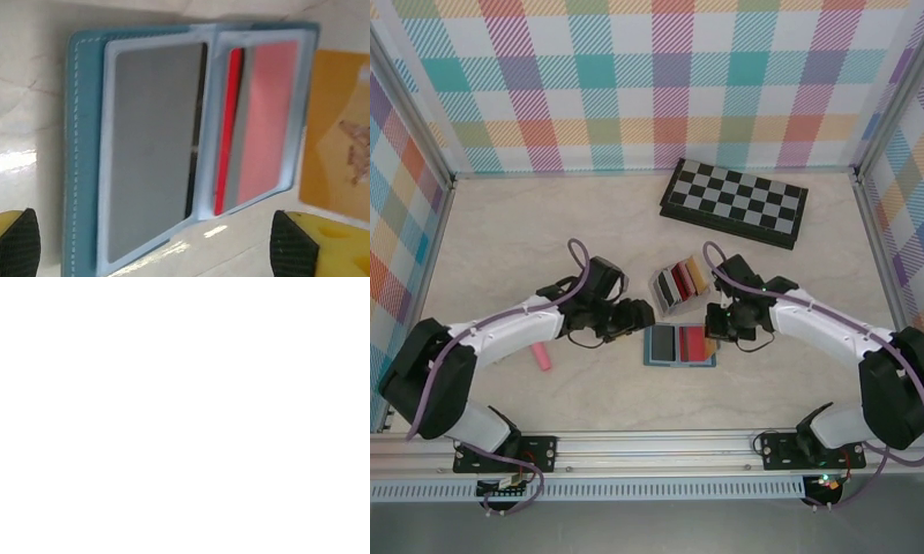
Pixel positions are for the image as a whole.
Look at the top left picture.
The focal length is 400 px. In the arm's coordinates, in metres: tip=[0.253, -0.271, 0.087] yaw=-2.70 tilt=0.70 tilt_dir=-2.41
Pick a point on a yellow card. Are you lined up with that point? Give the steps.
Yellow card: pixel (363, 130)
Going straight down, the gripper lands at: (34, 139)
Gap right in the picture ≈ 0.145 m
Gap up in the picture ≈ -0.019 m (as if seen from straight overhead; perspective puts the point's pixel above the landing spot)
Picture right, in the arm's axes = (cos(yaw), sin(yaw)) = (cos(-2.70), sin(-2.70)) = (-0.904, -0.427)
Picture up, in the arm's axes = (-sin(yaw), cos(yaw)) = (0.427, -0.904)
Move = gap right * picture right + gap up * picture up = 0.145 * (-0.904, -0.427) + (-0.019) * (0.427, -0.904) = (-0.139, -0.045) m
Goal = tip + move = (0.253, -0.271) + (-0.139, -0.045) = (0.114, -0.316) m
Length of the move = sqrt((-0.139)^2 + (-0.045)^2) = 0.146 m
Lined up (within 0.02 m)? 0.146 >= 0.02, so no
